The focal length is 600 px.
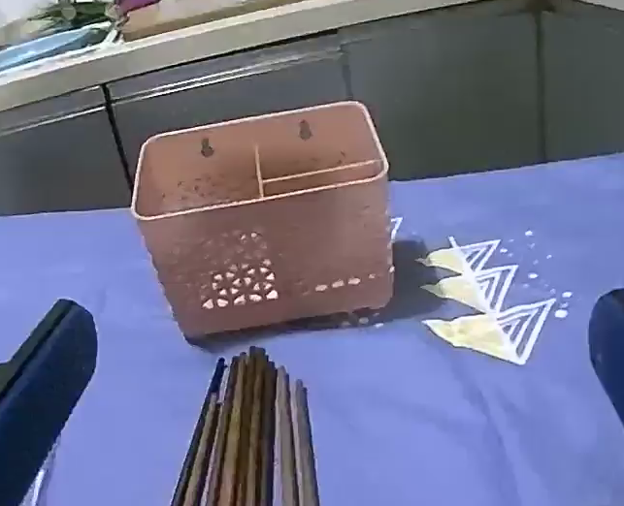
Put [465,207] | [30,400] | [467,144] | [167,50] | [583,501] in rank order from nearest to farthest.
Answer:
1. [30,400]
2. [583,501]
3. [465,207]
4. [167,50]
5. [467,144]

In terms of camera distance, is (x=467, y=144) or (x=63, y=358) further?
(x=467, y=144)

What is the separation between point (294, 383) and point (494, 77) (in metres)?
0.787

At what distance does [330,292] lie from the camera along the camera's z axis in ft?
1.300

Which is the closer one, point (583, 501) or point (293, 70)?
point (583, 501)

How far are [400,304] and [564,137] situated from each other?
0.728 meters

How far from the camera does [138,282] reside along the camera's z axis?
481 mm

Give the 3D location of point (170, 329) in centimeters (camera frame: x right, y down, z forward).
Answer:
(-10.2, 5.7, 42.4)

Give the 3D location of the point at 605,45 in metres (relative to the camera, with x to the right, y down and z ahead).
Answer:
(0.446, -0.300, 0.784)

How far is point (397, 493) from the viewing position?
28.7 cm

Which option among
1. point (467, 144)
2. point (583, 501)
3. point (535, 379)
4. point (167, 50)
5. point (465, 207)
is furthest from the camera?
point (467, 144)

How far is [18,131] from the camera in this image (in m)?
0.826

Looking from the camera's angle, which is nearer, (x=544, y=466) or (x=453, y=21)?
(x=544, y=466)

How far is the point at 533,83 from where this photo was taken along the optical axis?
99.6 cm

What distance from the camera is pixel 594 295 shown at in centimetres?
37.4

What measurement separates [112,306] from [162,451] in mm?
159

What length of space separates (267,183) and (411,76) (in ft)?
1.905

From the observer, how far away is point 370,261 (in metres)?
0.386

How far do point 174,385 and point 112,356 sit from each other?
60 millimetres

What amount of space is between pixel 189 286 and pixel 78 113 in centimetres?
57.5

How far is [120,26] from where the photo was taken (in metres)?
0.967

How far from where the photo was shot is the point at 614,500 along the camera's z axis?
25.1 cm

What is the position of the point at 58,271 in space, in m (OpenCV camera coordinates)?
(-0.229, 0.024, 0.510)
